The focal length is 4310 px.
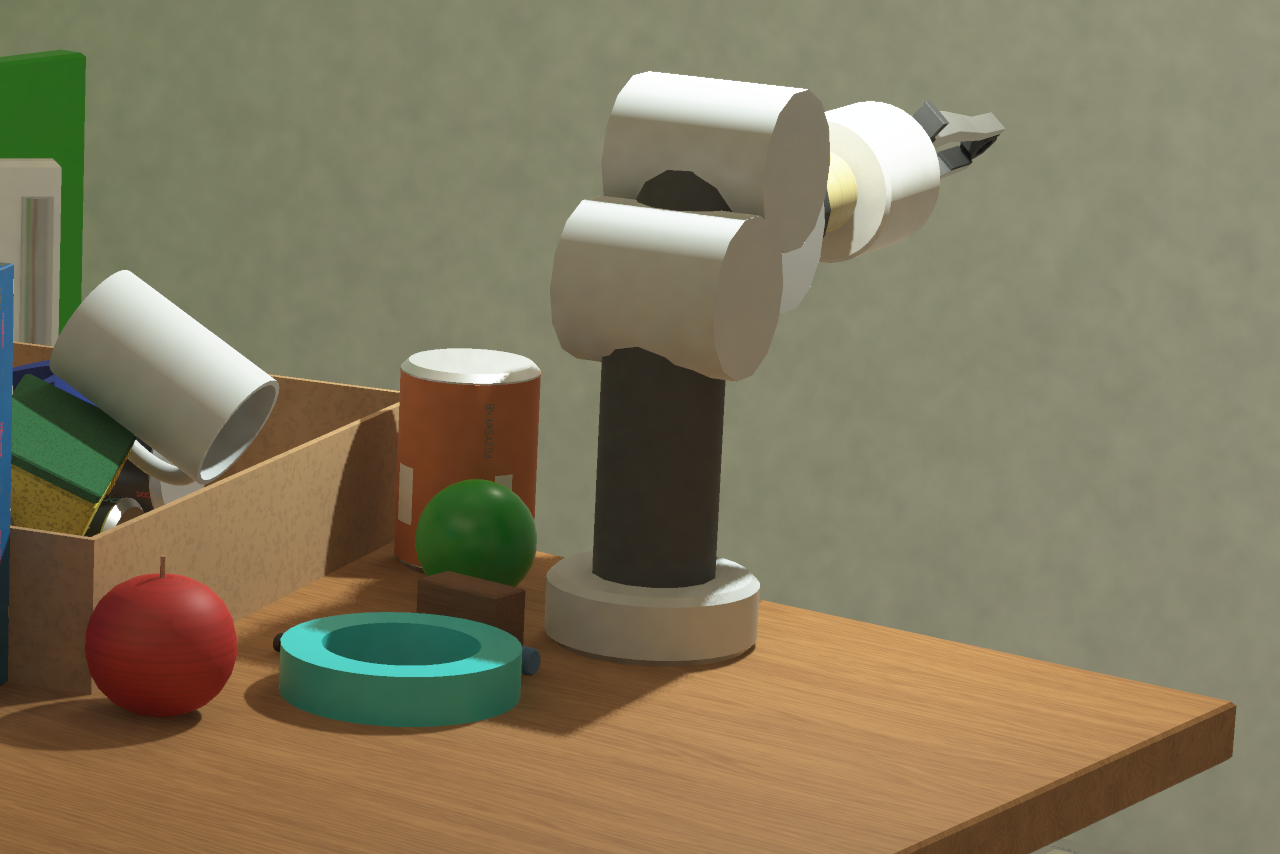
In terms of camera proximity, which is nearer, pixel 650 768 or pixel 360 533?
pixel 650 768

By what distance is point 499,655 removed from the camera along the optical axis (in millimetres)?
2037

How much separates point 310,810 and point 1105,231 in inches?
112.01

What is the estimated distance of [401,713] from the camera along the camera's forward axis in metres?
2.00

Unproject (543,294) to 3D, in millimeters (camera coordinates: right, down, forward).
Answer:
(-111, -152, 4965)

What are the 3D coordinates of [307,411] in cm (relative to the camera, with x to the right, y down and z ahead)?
(-18.3, -0.9, 238.1)

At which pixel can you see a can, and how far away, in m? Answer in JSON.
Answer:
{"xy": [463, 430], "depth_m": 2.248}

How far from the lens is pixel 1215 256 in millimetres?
4560

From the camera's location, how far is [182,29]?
202.50 inches

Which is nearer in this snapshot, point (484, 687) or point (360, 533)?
point (484, 687)

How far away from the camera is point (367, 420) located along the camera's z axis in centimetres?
228.8

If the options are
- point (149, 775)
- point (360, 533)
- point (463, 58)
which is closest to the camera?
point (149, 775)

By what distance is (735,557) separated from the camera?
4902 mm

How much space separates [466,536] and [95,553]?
24.3cm

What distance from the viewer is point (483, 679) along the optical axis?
2.01m

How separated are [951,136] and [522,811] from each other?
0.64 m

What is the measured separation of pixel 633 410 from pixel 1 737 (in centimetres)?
36.0

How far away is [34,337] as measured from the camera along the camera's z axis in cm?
371.4
